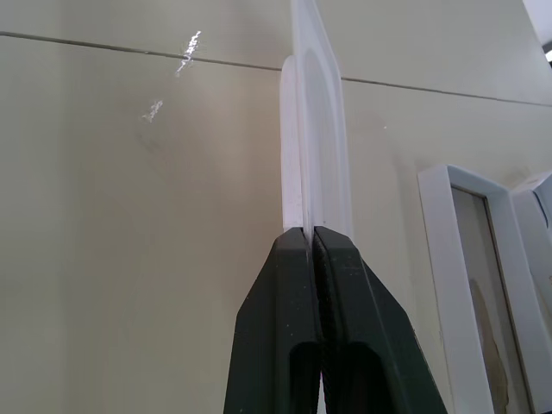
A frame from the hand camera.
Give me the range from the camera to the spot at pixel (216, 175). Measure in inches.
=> The camera is 6.0 inches from the spot at pixel (216, 175).
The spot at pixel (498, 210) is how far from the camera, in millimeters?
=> 275 millimeters, roughly.
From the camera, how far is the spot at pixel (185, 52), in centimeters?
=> It's about 16.5 centimeters away.
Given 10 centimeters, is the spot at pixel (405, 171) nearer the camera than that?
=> Nope.
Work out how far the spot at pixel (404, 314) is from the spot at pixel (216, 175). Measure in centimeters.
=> My estimate is 10.7 centimeters.
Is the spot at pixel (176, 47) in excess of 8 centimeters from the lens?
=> Yep.
